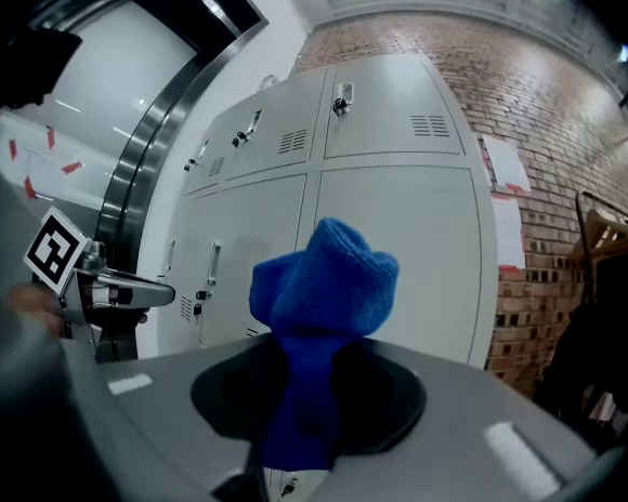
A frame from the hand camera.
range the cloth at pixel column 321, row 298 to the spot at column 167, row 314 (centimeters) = 66.3
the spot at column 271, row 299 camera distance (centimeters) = 9.7
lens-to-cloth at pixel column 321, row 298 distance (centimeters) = 7.1
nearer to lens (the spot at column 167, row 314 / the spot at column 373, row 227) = spot at column 373, row 227
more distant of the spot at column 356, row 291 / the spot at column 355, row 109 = spot at column 355, row 109
